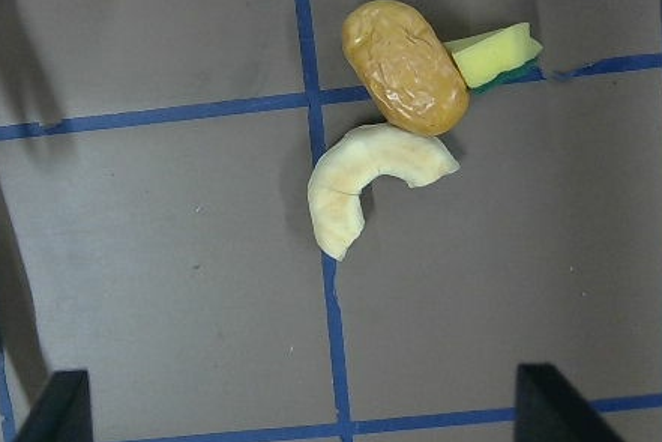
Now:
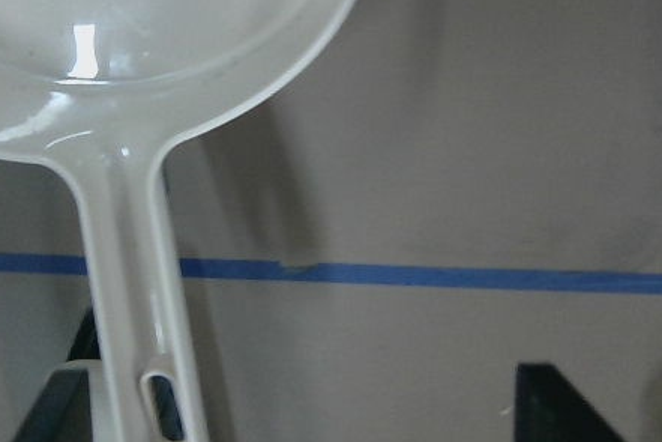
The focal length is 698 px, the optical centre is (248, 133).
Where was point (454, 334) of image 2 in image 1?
[155, 157]
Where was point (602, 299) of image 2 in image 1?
[241, 119]
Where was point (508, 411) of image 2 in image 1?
[200, 208]
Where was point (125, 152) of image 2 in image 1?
out of view
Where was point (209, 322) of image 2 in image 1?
out of view
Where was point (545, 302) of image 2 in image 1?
[207, 126]
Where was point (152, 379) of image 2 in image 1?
out of view
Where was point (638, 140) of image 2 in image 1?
[237, 11]
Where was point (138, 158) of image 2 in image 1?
out of view
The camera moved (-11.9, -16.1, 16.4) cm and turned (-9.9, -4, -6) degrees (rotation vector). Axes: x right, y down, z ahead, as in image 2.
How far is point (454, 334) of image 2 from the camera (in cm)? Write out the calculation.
In image 1: (155, 157)
Lens distortion: small
Without the rotation = (155, 157) rotated by (9.9, 4, 6) degrees = (208, 29)
Disparity in y = 29 - 334 = -305 px
Pixels from centre = 29 - 133 = -104 px
Depth = (focal length * move down - pixels from centre * move ahead) / disparity = (698 * (-16.1) - (-104) * 16.4) / (-305) = (-11237.8 - (-1705.6)) / (-305) = -9532.2 / (-305) = 31.3 cm
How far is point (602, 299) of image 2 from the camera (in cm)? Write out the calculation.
In image 1: (241, 119)
Lens distortion: small
Without the rotation = (241, 119) rotated by (9.9, 4, 6) degrees = (298, -1)
Disparity in x = 298 - 602 = -304 px
Pixels from centre = 298 - 248 = 50 px
Depth = (focal length * move right - pixels from centre * move ahead) / disparity = (698 * (-11.9) - 50 * 16.4) / (-304) = (-8306.2 - 820) / (-304) = -9126.2 / (-304) = 30.0 cm
